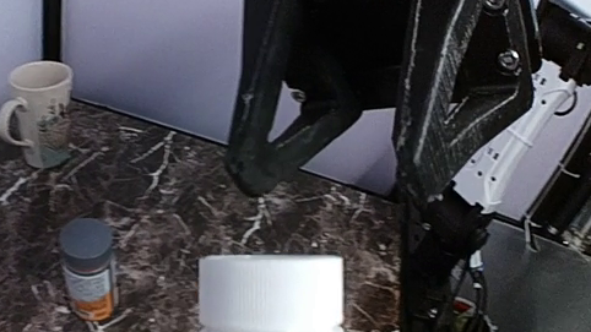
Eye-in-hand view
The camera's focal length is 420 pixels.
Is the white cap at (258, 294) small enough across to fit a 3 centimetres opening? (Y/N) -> Y.
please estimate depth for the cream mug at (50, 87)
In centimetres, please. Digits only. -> 49.2
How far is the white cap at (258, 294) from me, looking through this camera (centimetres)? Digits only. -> 6.9
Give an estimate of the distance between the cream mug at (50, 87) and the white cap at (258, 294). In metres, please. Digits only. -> 0.530
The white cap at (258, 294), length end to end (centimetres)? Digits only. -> 2.6
